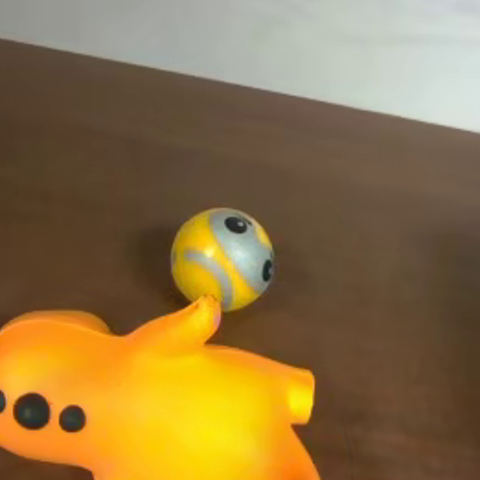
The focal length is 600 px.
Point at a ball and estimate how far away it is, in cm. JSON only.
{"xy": [221, 249], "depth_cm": 30.6}
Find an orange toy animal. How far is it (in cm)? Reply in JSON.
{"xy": [148, 407], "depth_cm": 21.4}
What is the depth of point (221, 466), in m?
0.215
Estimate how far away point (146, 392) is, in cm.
21.7
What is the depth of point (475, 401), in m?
0.311
